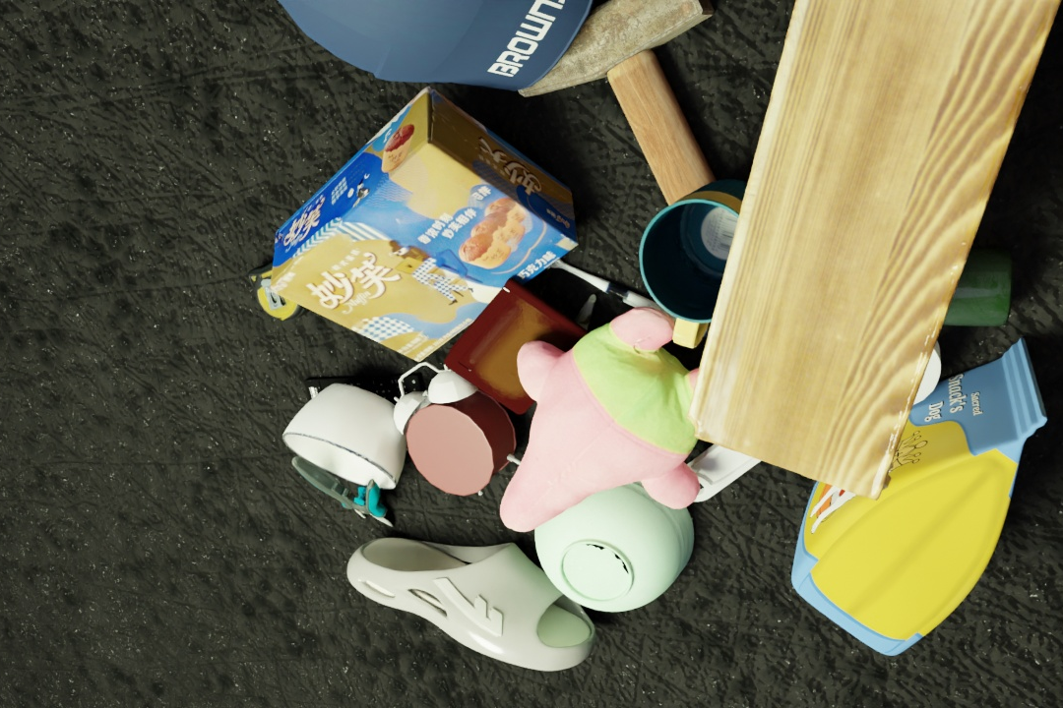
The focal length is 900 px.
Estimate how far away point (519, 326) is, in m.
0.767
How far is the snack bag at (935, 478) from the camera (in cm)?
64.8
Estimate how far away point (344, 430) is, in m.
0.837
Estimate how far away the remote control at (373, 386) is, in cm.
90.6
